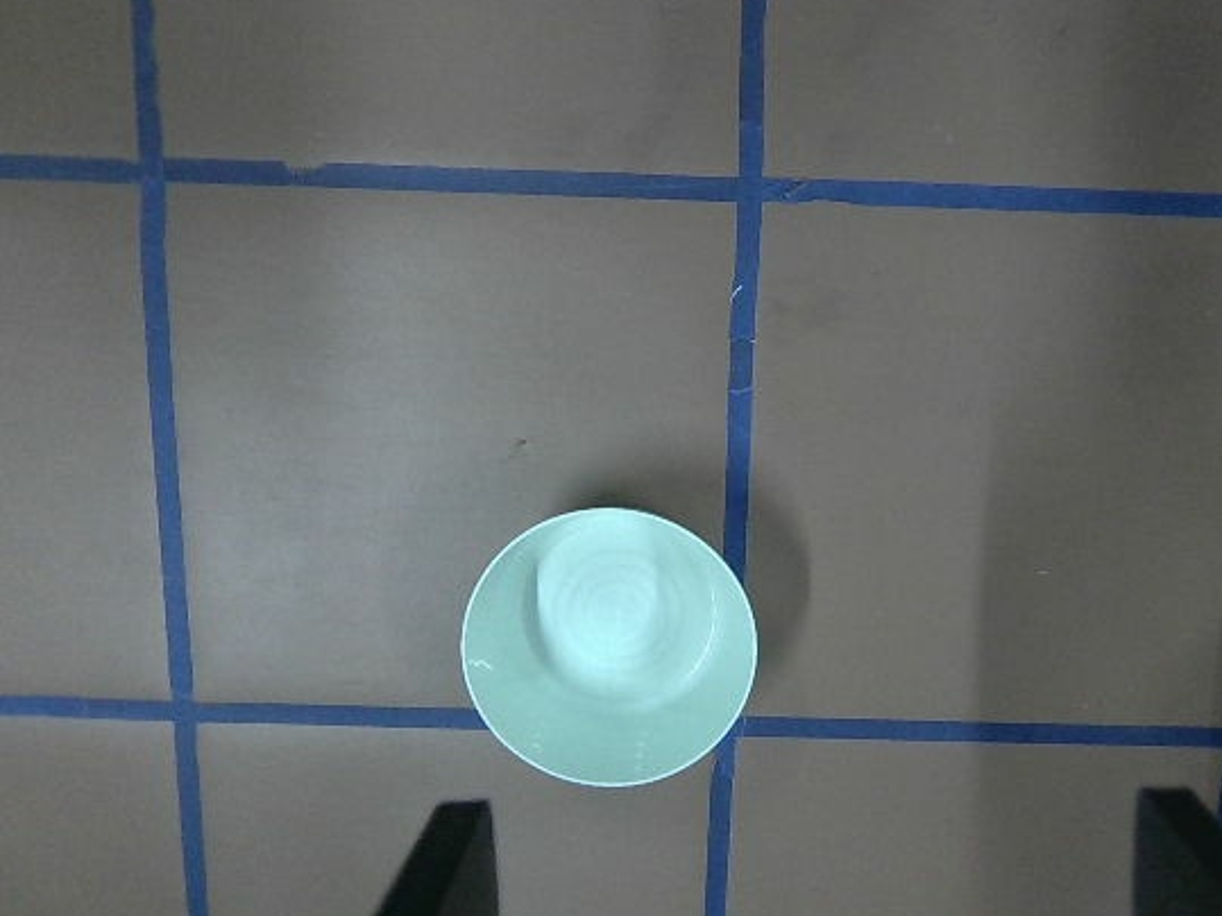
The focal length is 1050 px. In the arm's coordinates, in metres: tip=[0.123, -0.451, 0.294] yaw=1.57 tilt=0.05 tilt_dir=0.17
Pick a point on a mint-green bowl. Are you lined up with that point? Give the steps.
Mint-green bowl: pixel (606, 645)
Going straight down, the gripper lands at: (755, 477)
Error right in the image ~ -0.067 m
Error up in the image ~ -0.074 m
Image right, in the arm's axes = (cos(yaw), sin(yaw)) = (cos(1.57), sin(1.57)) = (0.001, 1.000)
Image up, in the arm's axes = (-sin(yaw), cos(yaw)) = (-1.000, 0.001)
Move = error right * image right + error up * image up = -0.067 * (0.001, 1.000) + (-0.074) * (-1.000, 0.001) = (0.074, -0.067) m
Goal = tip + move = (0.123, -0.451) + (0.074, -0.067) = (0.197, -0.518) m
Length of the move = sqrt(0.074**2 + (-0.067)**2) = 0.100 m
Lined up (within 0.02 m)? 0.100 >= 0.02, so no
